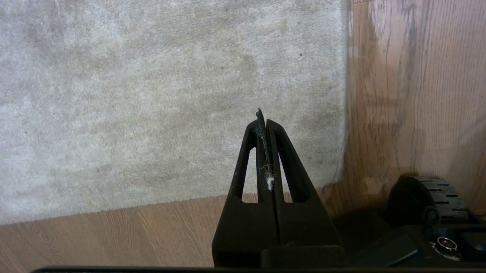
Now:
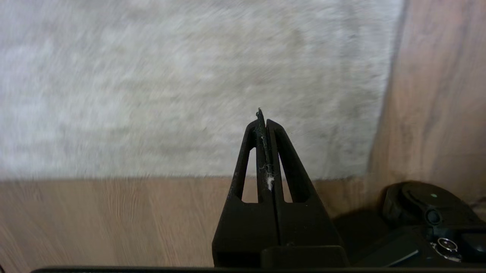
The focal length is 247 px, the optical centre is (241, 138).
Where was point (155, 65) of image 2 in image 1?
[124, 106]
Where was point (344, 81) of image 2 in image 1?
[303, 96]
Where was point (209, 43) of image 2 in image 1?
[168, 79]
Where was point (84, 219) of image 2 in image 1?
[88, 251]
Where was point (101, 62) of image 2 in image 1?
[75, 110]
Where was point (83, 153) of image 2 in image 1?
[75, 192]
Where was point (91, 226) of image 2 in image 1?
[95, 256]
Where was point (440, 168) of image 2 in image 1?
[417, 164]
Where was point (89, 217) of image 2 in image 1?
[92, 249]
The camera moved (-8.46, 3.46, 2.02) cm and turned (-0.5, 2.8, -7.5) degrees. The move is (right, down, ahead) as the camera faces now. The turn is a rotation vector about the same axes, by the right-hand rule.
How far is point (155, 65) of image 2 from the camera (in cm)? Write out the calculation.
Same point in image 1: (124, 106)
Lens distortion: small
Without the rotation = (124, 106) rotated by (0.5, -2.8, 7.5) degrees = (114, 87)
Disparity in x = 114 − 155 = -41 px
Pixels from centre = 114 − 241 = -127 px
Depth = (focal length × move right − pixels from centre × move ahead) / disparity = (247 × (-8.46) − (-127) × 2.02) / (-41) = (-2089.62 − (-256.54)) / (-41) = -1833.08 / (-41) = 44.7 cm
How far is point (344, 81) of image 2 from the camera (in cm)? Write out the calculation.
Same point in image 1: (303, 96)
Lens distortion: small
Without the rotation = (303, 96) rotated by (0.5, -2.8, 7.5) degrees = (295, 102)
Disparity in x = 295 − 344 = -49 px
Pixels from centre = 295 − 241 = 54 px
Depth = (focal length × move right − pixels from centre × move ahead) / disparity = (247 × (-8.46) − 54 × 2.02) / (-49) = (-2089.62 − 109.08) / (-49) = -2198.7 / (-49) = 44.9 cm
